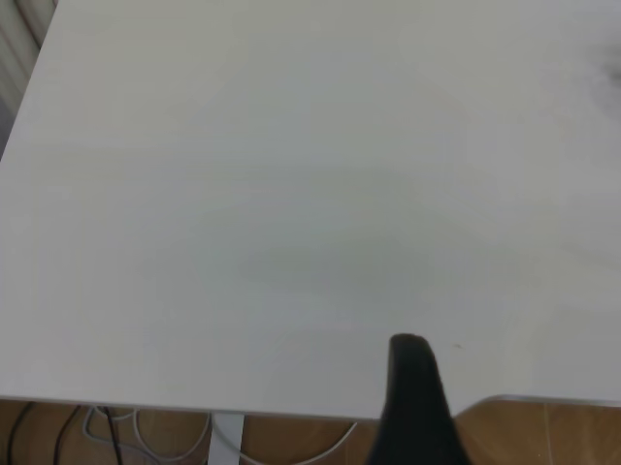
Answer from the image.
Q: Estimate the distance from the camera to the surface at [184, 315].
Options: 23 centimetres | 49 centimetres
A: 49 centimetres
Q: Range to the surface at [253, 18]?
Options: 64 centimetres | 40 centimetres
A: 64 centimetres
Q: Measure how far the surface at [207, 270] and the surface at [253, 18] are from each other.
Options: 65 centimetres | 44 centimetres | 29 centimetres
A: 29 centimetres
Q: Along the viewing direction, how far away is the surface at [79, 20]?
Options: 64 centimetres | 471 centimetres | 242 centimetres | 124 centimetres
A: 64 centimetres
Q: What's the z-distance of the surface at [207, 270] from the camera?
Options: 106 centimetres | 24 centimetres | 51 centimetres | 12 centimetres
A: 51 centimetres
Q: For the surface at [15, 81] and the surface at [583, 242], which is farther from the camera?
Options: the surface at [15, 81] | the surface at [583, 242]
A: the surface at [15, 81]
Q: What distance separates the surface at [379, 193] from the camera?
Options: 54 centimetres | 89 centimetres | 33 centimetres
A: 54 centimetres
